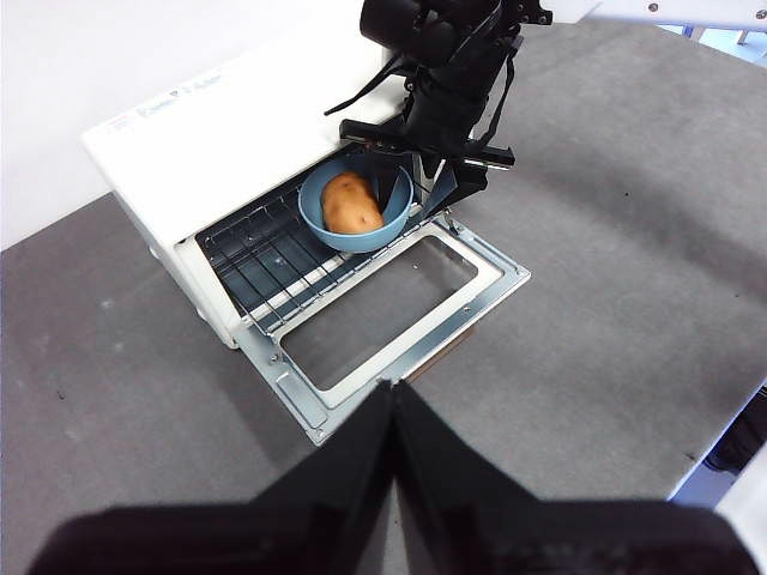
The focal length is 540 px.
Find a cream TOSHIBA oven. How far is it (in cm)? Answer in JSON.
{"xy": [206, 164], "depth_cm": 49.9}
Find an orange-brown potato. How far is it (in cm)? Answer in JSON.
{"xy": [350, 206], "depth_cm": 55.4}
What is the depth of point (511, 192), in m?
0.728
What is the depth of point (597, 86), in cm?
84.1
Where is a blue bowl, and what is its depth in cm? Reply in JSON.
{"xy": [396, 215], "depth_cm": 57.7}
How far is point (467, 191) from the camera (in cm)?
55.8
